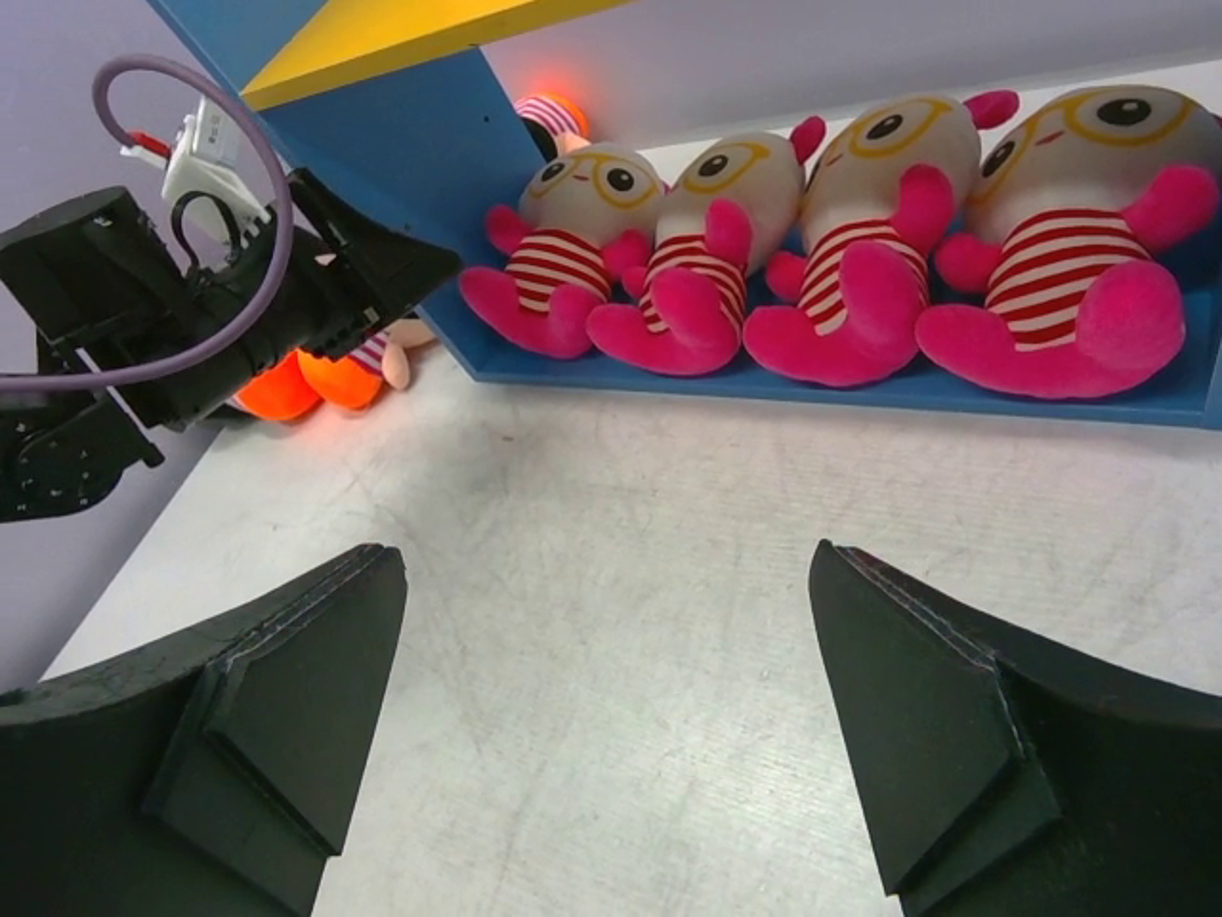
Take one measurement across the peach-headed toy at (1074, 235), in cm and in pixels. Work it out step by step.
Actual span ~ 16.7 cm
Edges: (1035, 396), (1112, 86)
Span in pixels = sqrt((1112 - 1035)**2 + (396 - 86)**2) = 319 px
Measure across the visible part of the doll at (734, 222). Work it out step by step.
Actual span ~ 17.4 cm
Edges: (642, 367), (787, 140)
Span in pixels = sqrt((787 - 642)**2 + (367 - 140)**2) = 269 px
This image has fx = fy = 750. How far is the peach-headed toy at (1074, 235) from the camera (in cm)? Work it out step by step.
Distance from the camera = focal length * actual span / span in pixels = 750 * 16.7 / 319 = 39.3 cm
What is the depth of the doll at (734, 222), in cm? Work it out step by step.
Distance from the camera = focal length * actual span / span in pixels = 750 * 17.4 / 269 = 48.5 cm
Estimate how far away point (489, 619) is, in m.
0.49
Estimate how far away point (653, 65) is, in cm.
70.9
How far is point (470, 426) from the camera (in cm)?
61.3
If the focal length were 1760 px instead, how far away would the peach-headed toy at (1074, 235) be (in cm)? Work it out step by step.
Distance from the camera = focal length * actual span / span in pixels = 1760 * 16.7 / 319 = 92.1 cm
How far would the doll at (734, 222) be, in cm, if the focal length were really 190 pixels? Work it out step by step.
Distance from the camera = focal length * actual span / span in pixels = 190 * 17.4 / 269 = 12.3 cm
